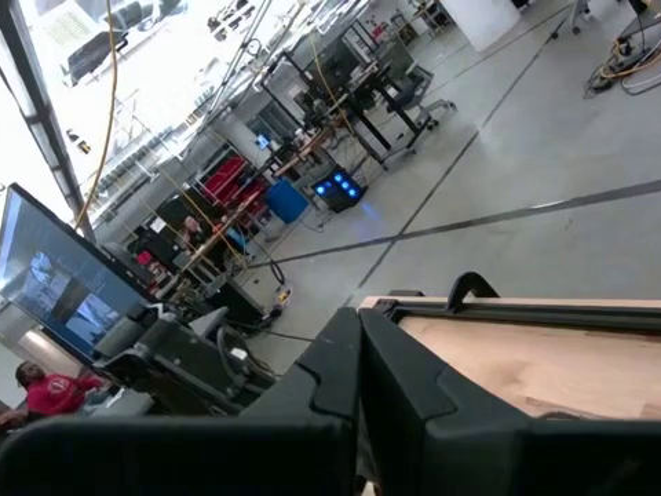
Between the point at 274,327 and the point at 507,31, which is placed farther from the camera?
the point at 507,31

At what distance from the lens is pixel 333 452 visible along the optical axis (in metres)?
0.036

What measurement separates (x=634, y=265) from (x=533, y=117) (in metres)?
2.096

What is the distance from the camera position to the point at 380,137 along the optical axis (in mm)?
5387

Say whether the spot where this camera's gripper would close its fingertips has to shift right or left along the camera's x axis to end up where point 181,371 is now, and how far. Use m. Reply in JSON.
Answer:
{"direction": "left", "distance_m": 0.143}

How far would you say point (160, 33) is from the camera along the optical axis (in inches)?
191.70

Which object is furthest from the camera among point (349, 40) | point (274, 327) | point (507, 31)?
point (507, 31)

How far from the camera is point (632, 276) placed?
5.617 feet

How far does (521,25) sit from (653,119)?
402.4 cm

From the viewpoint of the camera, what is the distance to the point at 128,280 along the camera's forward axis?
3.201 ft

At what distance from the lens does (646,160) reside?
7.141 ft

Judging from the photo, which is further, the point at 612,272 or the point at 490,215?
the point at 490,215

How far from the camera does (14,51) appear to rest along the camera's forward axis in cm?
216.4

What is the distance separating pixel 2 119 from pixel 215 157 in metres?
2.313

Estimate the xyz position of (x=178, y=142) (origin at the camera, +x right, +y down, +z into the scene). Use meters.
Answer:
(-1.752, -1.211, 5.080)

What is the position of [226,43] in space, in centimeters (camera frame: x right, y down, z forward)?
(-120.8, -236.9, 513.1)

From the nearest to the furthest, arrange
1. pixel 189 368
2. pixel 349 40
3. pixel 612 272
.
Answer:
pixel 189 368 → pixel 612 272 → pixel 349 40

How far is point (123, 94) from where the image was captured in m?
4.781

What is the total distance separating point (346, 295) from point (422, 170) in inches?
65.29

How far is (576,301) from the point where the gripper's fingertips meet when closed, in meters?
0.508

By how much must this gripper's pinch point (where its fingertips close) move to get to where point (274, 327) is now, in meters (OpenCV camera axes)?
(-0.525, 0.711, 4.006)

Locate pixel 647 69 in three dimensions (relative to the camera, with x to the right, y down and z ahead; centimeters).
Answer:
(195.1, -109.8, 280.1)

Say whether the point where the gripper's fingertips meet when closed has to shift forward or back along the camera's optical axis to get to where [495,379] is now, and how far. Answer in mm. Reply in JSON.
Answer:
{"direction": "forward", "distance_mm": 438}

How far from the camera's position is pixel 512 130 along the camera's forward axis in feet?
11.849

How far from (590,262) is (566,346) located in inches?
64.71

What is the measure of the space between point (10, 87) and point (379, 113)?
4.301 m

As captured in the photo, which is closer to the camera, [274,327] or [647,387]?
[647,387]
